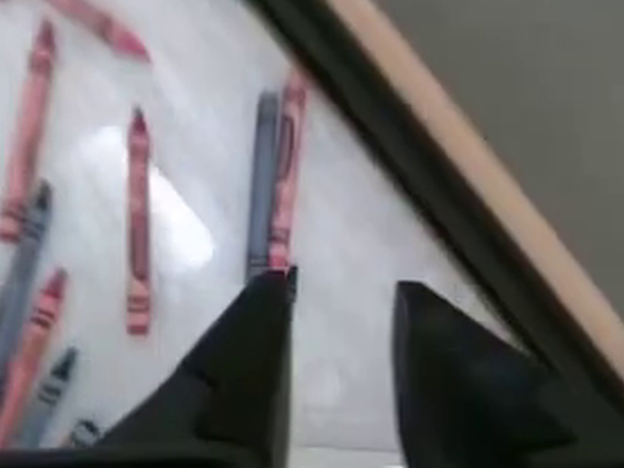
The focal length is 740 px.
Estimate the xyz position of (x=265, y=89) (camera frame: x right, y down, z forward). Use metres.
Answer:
(-0.020, -0.062, 0.309)

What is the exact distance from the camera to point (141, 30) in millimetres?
301

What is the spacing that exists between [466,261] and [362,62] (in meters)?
0.095

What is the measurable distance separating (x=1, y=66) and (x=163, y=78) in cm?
6.6

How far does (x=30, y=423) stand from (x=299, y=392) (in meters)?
0.104

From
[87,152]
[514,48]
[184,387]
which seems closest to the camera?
[184,387]

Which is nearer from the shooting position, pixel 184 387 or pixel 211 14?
pixel 184 387

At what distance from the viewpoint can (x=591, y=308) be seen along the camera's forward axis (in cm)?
31.3

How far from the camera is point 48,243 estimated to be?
0.285 m

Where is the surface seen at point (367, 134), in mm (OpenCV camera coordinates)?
(23, -43, 314)

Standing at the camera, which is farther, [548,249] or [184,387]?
[548,249]

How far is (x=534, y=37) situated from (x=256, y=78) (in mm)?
1014

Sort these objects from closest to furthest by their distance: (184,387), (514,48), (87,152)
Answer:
(184,387)
(87,152)
(514,48)

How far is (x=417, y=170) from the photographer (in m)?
0.309

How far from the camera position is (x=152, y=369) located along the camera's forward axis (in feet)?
0.944

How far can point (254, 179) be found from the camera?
0.984ft

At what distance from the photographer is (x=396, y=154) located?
1.015ft

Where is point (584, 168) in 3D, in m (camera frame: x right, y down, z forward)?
(0.438, -0.108, 1.202)

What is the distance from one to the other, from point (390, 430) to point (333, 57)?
15.5 cm

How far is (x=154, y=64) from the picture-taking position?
11.85 inches

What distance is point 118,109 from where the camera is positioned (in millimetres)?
296

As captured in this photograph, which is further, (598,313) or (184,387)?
(598,313)

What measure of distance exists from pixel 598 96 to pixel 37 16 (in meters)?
1.106
